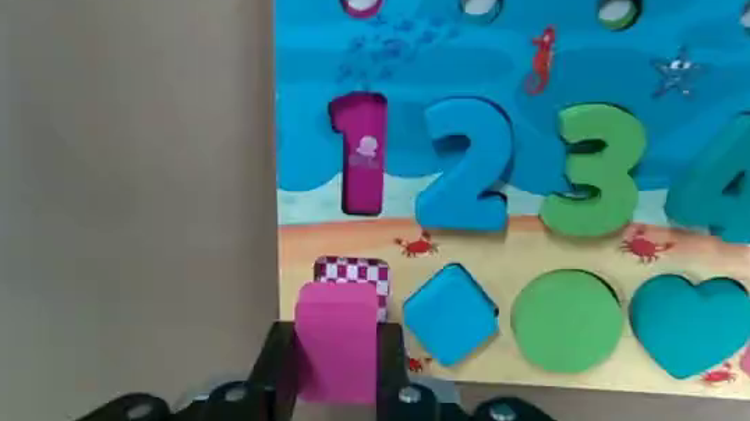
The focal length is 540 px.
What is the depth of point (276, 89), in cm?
15.3
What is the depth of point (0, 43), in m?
0.161
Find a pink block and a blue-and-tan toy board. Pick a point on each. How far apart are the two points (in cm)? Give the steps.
Pink block: pixel (335, 315), depth: about 14.1 cm
Blue-and-tan toy board: pixel (542, 39), depth: about 14.4 cm
Difference across the image: about 9.2 cm
Depth difference = 14.4 - 14.1 = 0.3 cm
Total distance = sqrt(difference across the image^2 + depth difference^2) = sqrt(9.2^2 + 0.3^2) = 9.2 cm
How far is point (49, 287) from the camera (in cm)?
18.6
